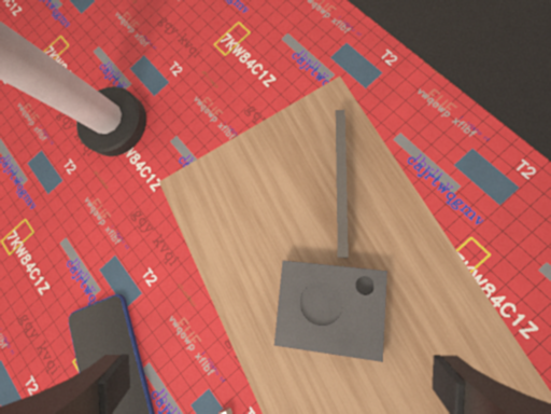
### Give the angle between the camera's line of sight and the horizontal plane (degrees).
75°.

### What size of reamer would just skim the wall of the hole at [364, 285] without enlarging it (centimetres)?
1.9 centimetres.

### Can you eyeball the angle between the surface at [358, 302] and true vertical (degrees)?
90°.

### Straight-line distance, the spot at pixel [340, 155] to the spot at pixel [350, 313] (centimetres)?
16.3 centimetres.

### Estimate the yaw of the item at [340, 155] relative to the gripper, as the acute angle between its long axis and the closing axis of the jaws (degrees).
89°.

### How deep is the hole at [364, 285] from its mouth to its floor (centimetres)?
1.1 centimetres.

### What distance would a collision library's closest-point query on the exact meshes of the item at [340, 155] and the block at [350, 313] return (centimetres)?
0.9 centimetres.

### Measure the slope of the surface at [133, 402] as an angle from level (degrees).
0°.

